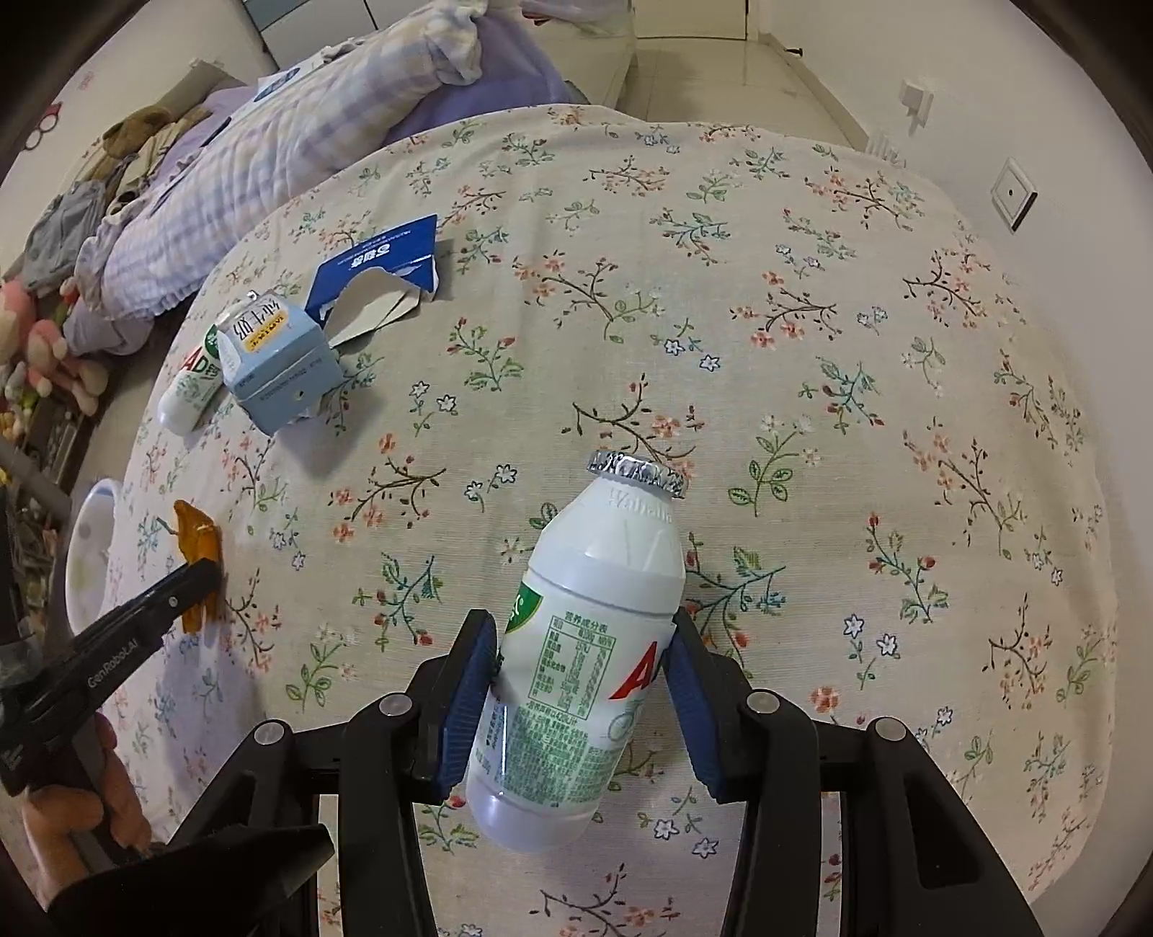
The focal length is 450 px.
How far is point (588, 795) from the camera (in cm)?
10.1
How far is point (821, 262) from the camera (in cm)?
19.5
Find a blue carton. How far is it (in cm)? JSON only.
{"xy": [278, 362], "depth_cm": 15.6}
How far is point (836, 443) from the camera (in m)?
0.165
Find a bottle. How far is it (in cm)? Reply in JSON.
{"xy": [590, 625], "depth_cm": 9.7}
